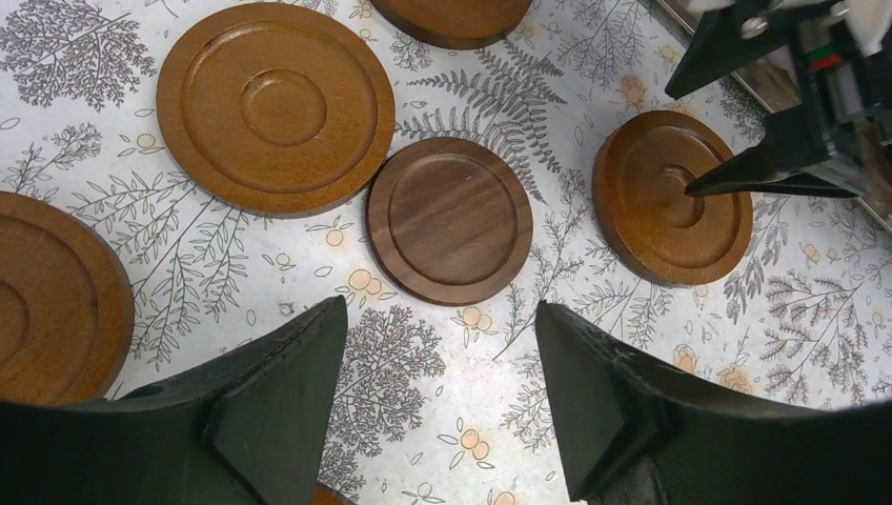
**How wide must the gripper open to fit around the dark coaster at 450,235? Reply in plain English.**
It measures about 0.089 m.

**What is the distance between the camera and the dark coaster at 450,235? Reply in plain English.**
The camera is 0.234 m from the dark coaster at 450,235.

